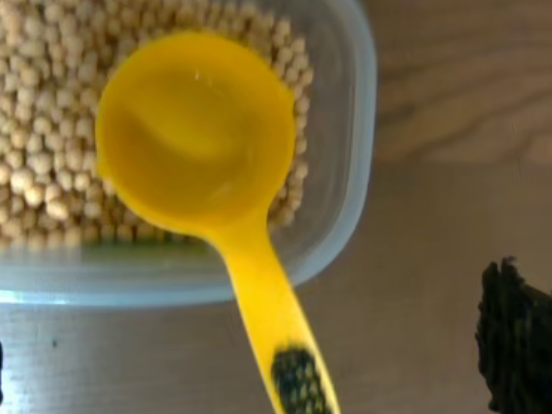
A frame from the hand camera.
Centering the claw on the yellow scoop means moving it 8 mm to the left and 17 mm up.
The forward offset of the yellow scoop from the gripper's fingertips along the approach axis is 85 mm.
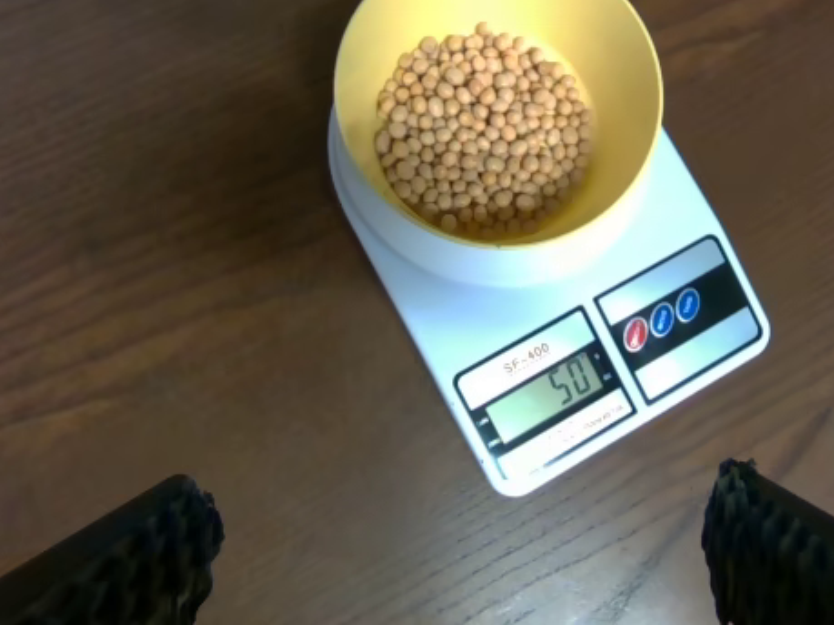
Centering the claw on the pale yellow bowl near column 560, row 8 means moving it 40 mm to the right and 74 mm up.
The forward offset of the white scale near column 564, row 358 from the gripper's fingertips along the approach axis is 154 mm.
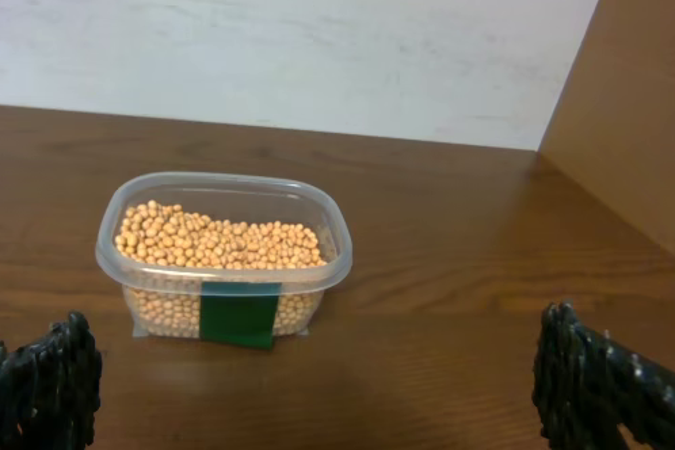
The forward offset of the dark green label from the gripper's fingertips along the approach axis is 145 mm.
